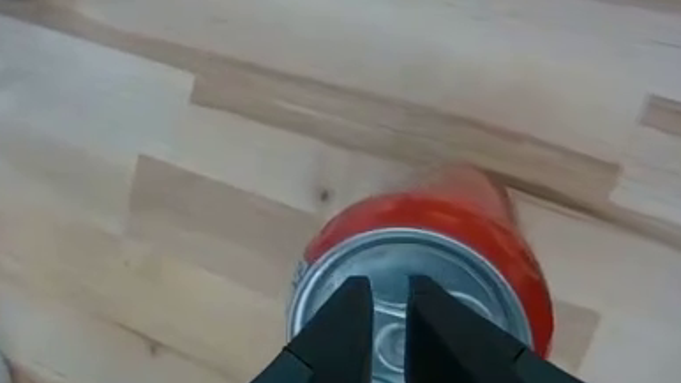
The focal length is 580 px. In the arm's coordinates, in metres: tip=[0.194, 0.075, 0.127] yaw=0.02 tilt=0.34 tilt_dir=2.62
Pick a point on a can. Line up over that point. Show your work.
Can: pixel (433, 230)
Going straight down, the gripper lands at: (464, 196)
Offset right in the picture ≈ 0.004 m
Offset up in the picture ≈ 0.013 m (measured parallel to the ground, though from here the point appears below the landing spot)
Picture right, in the arm's axes = (cos(yaw), sin(yaw)) = (cos(0.02), sin(0.02)) = (1.000, 0.020)
Picture up, in the arm's axes = (-sin(yaw), cos(yaw)) = (-0.020, 1.000)
Move = offset right · picture right + offset up · picture up = 0.004 · (1.000, 0.020) + 0.013 · (-0.020, 1.000) = (0.004, 0.013) m
Target = tip + move = (0.194, 0.075) + (0.004, 0.013) = (0.198, 0.088) m
Distance to move = √(0.004² + 0.013²) = 0.014 m
Already lined up (within 0.02 m)? 0.014 < 0.02, so yes
